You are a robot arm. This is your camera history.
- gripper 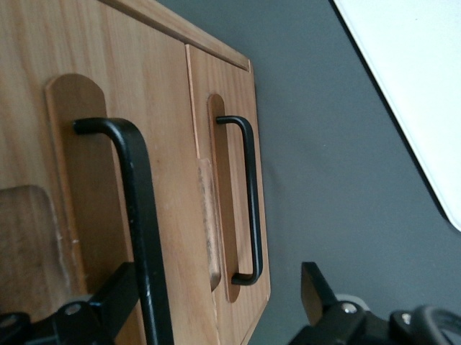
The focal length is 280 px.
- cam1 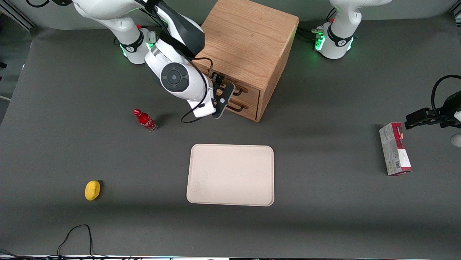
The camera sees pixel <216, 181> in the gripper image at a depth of 25.9 cm.
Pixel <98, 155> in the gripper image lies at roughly 13.8 cm from the camera.
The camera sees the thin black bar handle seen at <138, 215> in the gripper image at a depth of 11.7 cm.
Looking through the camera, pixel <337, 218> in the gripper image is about 37.0 cm away.
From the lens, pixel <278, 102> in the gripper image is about 37.5 cm away.
